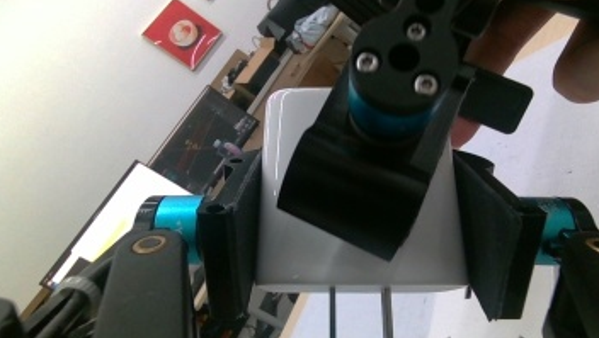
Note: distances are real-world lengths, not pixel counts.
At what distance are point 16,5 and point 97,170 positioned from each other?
53.29 inches

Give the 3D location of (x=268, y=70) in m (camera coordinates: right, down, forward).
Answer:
(-0.247, -0.790, 2.992)

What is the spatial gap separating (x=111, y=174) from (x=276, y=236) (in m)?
3.209

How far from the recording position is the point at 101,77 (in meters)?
3.006

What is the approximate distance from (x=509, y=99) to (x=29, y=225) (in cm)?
334.7

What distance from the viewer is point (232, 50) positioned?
3.366 metres

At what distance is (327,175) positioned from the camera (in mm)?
77

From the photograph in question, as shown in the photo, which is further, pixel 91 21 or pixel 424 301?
pixel 91 21

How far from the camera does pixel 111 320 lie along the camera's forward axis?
0.051m

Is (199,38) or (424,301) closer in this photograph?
(424,301)

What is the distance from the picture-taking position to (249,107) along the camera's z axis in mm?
2738

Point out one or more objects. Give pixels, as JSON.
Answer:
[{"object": "white charger", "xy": [302, 226]}]

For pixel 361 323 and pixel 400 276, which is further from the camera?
pixel 361 323

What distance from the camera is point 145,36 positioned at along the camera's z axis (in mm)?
3146

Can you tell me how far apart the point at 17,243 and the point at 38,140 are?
758 mm

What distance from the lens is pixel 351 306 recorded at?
397 mm

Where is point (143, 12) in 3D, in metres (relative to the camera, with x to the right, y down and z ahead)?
(-1.291, -1.303, 3.163)

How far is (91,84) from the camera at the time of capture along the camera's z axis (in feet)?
9.770
